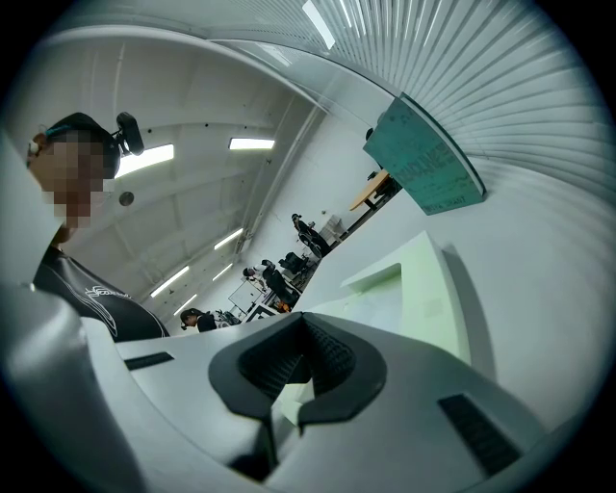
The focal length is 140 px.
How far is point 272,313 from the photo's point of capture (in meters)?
0.272

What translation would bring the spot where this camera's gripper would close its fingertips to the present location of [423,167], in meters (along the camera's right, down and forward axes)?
(0.249, -0.214, 0.127)

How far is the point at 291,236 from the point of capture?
573.8 centimetres

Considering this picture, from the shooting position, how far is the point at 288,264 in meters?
5.474

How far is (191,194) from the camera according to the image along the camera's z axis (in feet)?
9.750

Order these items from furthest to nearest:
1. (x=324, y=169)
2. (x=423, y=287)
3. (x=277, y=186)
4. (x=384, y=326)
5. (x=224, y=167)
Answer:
(x=277, y=186) → (x=324, y=169) → (x=224, y=167) → (x=384, y=326) → (x=423, y=287)

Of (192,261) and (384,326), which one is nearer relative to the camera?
(384,326)

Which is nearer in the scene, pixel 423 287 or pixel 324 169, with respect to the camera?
pixel 423 287

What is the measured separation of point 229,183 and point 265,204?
144.0 cm

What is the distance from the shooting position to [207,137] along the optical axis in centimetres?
225.1

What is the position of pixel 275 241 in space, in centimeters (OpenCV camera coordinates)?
(-132.2, -15.8, 626.4)

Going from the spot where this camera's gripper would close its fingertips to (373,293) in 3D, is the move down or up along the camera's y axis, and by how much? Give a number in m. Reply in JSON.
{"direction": "down", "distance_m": 0.063}

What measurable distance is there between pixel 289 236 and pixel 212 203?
118.65 inches

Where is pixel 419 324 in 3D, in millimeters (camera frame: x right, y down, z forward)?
(122, 87, 123)

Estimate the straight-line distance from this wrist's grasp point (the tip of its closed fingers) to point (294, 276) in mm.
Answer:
5621

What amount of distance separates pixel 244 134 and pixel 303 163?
1.869 meters

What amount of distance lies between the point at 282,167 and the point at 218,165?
5.618 feet

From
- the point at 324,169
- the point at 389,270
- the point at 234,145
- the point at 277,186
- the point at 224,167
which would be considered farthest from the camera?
the point at 277,186

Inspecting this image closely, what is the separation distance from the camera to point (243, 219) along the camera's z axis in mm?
5125

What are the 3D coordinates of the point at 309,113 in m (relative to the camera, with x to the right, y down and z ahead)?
(0.085, -3.333, 2.951)

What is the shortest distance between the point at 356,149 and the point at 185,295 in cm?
799.5

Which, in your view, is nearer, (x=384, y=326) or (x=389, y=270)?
(x=384, y=326)

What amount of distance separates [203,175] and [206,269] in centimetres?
426.0

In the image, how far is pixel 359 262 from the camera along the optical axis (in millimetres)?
547

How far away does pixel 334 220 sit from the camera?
4475 millimetres

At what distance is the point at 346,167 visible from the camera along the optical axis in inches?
144.72

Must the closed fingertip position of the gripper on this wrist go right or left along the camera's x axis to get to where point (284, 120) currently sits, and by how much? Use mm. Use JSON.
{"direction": "left", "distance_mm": 522}
